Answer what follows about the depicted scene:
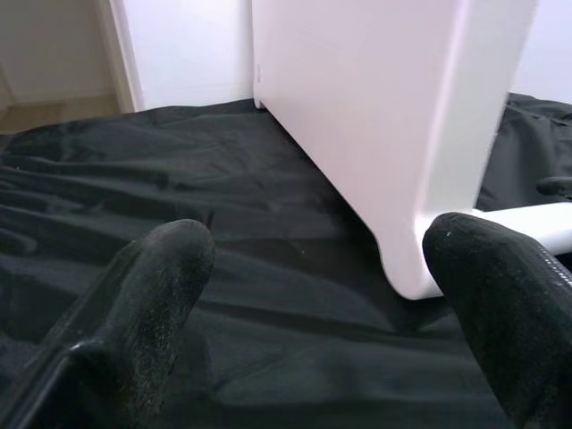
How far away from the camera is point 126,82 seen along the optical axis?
0.576 m

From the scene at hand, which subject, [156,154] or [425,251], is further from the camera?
[156,154]

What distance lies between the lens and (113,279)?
0.217 feet

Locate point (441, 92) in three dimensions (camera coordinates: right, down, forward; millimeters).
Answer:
(78, -61, 183)

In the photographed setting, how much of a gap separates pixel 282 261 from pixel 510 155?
345 mm

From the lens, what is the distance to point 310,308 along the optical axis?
0.237m

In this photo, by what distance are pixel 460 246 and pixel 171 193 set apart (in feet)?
1.007

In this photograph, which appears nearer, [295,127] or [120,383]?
[120,383]

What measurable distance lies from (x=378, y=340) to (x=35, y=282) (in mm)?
233

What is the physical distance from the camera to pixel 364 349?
0.213m

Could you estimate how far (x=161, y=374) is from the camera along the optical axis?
0.238 ft

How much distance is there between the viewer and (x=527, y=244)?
73 millimetres

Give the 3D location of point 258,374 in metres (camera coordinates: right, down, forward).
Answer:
(-0.015, 0.087, 0.197)

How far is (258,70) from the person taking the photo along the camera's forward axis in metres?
0.562

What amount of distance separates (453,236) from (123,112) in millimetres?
616

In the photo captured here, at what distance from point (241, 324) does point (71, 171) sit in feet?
0.914

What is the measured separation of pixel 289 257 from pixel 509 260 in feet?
0.701

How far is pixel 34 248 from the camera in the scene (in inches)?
11.18

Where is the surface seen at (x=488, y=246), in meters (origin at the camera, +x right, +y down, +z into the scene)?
(0.042, 0.007, 0.076)

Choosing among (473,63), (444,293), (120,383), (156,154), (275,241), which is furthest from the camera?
(156,154)

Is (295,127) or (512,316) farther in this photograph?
(295,127)

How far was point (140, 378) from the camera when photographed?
0.214 feet

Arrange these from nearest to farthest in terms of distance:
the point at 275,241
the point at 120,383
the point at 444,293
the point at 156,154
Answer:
the point at 120,383, the point at 444,293, the point at 275,241, the point at 156,154
